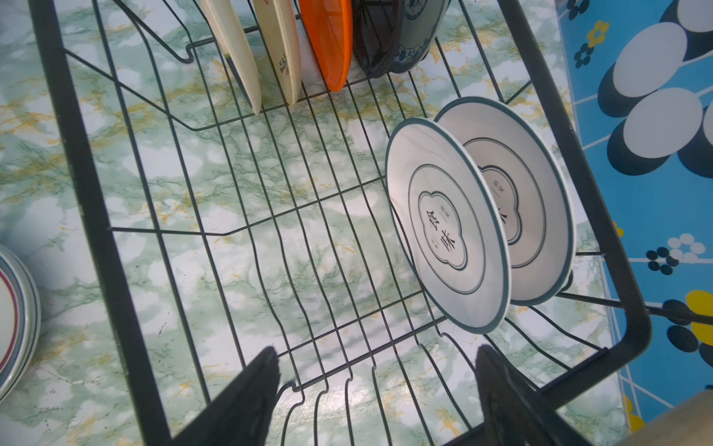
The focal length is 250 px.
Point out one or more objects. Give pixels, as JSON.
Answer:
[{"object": "black wire dish rack", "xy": [88, 216]}]

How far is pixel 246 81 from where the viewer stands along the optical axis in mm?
224

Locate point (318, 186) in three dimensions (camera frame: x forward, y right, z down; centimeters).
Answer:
(30.9, -6.4, -3.8)

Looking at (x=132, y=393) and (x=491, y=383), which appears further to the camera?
(x=132, y=393)

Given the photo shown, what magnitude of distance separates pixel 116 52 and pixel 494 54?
19.72 inches

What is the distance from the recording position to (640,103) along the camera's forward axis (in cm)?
33.6

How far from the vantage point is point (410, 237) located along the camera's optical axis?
269 millimetres

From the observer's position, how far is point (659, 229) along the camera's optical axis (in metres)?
0.321

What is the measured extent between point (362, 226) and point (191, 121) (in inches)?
9.44

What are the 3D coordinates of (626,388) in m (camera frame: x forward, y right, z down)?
(0.355, 0.365, 0.228)

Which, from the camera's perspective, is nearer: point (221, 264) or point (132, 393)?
point (132, 393)

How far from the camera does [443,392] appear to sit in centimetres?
29.7

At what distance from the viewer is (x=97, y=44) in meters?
0.300

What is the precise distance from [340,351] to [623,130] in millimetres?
479

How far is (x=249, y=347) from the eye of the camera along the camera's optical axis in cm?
27.8

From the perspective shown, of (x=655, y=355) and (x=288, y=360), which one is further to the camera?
(x=655, y=355)

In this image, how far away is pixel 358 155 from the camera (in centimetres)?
31.9

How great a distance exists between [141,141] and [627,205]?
0.641m
